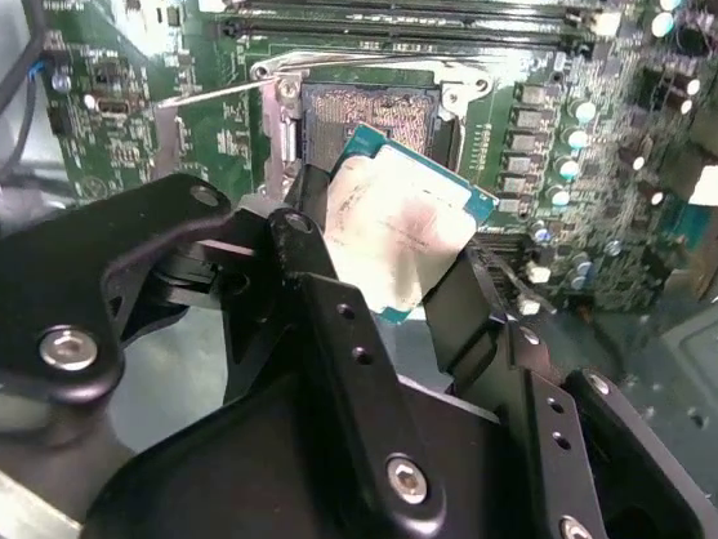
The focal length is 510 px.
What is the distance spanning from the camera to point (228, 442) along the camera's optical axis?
0.217 ft

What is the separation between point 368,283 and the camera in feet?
0.51

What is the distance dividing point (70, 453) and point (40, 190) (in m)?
0.25

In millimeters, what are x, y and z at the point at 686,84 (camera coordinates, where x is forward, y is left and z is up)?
(208, -135, 76)

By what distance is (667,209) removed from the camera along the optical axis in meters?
0.25

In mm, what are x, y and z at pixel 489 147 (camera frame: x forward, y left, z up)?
(235, -60, 56)

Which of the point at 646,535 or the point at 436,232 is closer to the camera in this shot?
the point at 646,535

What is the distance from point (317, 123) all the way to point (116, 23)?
0.09 meters

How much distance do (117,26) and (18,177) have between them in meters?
0.11

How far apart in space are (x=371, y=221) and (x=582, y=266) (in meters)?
0.16

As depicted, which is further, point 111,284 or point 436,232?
point 436,232

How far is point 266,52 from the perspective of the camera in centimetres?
21.1

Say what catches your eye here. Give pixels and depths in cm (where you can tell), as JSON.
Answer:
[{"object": "cpu", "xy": [400, 228], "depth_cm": 14.7}, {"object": "thin lever", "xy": [214, 93]}]

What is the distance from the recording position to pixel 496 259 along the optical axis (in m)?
0.26

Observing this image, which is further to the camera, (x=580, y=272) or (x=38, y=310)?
(x=580, y=272)

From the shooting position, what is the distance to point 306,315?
0.09 meters

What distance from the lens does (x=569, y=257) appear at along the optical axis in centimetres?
26.7

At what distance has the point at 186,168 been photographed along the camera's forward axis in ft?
0.79
